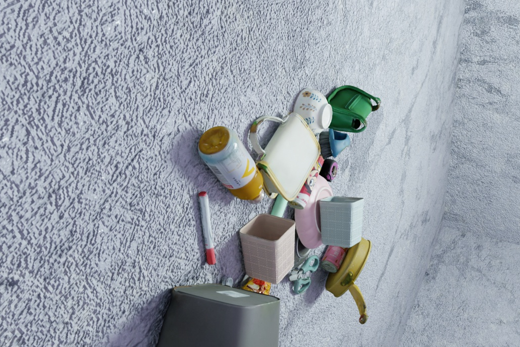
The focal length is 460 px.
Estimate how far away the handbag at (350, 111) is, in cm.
115.8
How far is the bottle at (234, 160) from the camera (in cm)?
80.0
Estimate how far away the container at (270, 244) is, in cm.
94.6
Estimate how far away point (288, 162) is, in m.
0.911
